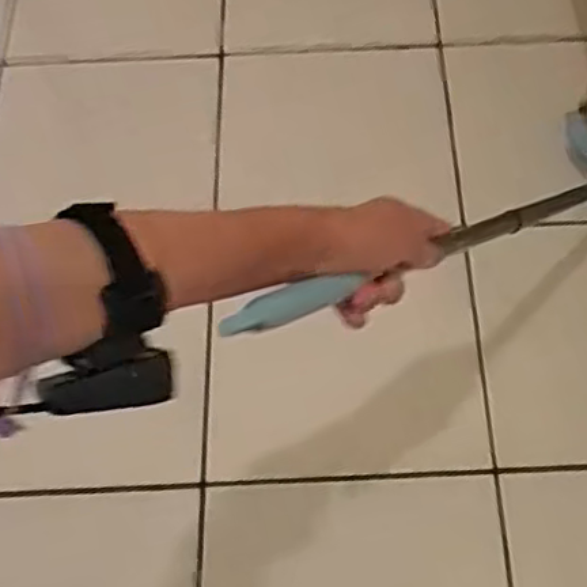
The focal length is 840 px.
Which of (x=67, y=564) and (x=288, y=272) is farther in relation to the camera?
(x=67, y=564)

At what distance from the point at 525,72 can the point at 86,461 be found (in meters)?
0.80

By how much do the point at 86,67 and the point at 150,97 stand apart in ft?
0.32

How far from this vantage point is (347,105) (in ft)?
4.12

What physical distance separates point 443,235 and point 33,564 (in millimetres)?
536

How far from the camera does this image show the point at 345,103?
1.25 m

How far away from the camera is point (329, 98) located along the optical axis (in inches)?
49.19

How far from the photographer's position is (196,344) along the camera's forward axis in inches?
35.77

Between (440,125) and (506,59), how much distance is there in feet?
0.46

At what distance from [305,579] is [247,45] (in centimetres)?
73.4

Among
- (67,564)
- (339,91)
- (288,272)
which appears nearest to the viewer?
(288,272)

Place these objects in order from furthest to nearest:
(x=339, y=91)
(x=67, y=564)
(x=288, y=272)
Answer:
1. (x=339, y=91)
2. (x=67, y=564)
3. (x=288, y=272)

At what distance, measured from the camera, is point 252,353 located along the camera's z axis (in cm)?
90.6

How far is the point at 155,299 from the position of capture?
0.43m

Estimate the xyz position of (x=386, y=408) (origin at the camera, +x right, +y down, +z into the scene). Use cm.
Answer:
(10.0, 12.3, 89.0)

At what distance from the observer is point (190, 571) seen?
84.9cm

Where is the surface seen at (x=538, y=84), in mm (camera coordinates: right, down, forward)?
(360, -306, 1207)

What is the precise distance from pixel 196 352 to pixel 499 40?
63.0 centimetres

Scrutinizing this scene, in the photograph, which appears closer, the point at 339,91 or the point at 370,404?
the point at 370,404

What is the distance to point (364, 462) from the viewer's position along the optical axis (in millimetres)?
879

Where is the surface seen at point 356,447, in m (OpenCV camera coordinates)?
(0.068, 0.163, 0.884)

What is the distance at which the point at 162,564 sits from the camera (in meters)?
0.85
